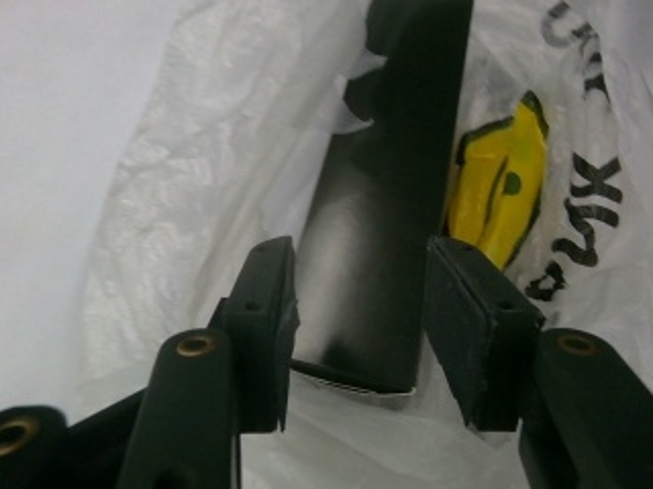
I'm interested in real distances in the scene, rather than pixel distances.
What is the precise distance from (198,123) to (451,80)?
14.0 centimetres

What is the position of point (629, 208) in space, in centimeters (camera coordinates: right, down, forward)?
(12.1, -1.4, 17.8)

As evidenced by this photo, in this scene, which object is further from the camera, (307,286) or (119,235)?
(119,235)

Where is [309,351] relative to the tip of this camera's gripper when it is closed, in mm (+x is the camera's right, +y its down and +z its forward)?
(-13, 28, 34)

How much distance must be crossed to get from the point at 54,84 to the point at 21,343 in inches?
6.67

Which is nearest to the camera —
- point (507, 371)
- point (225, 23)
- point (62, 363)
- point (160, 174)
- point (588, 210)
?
point (507, 371)

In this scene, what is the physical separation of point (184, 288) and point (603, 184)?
186mm

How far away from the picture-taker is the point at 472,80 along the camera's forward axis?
23.4 centimetres

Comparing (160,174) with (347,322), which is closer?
(347,322)

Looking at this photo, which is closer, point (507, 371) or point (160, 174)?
point (507, 371)

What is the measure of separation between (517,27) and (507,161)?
9.1 cm

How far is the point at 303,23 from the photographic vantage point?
0.270 m

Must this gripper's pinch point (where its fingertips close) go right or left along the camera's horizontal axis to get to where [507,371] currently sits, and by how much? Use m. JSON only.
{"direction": "right", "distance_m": 0.023}

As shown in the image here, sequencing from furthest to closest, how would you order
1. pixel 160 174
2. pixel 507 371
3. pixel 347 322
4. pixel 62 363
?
pixel 160 174, pixel 62 363, pixel 347 322, pixel 507 371

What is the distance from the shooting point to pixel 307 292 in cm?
16.1

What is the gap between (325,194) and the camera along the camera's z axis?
0.586 ft

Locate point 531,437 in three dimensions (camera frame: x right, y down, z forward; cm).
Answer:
(3.3, 3.1, 7.2)

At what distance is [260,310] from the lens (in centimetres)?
7.4

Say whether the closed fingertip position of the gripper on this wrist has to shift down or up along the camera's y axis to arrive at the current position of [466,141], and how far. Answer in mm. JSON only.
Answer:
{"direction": "up", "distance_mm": 56}

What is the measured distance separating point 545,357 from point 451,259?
0.096 feet

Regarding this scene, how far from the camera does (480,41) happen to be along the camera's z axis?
0.240 meters

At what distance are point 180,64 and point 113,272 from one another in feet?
0.462

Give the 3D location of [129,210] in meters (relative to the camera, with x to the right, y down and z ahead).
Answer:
(-0.105, -0.018, 0.234)

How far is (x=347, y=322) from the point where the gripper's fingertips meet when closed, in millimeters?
42

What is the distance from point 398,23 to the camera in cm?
21.2

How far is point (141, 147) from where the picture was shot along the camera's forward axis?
251mm

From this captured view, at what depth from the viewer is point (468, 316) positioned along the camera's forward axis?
3.14 inches
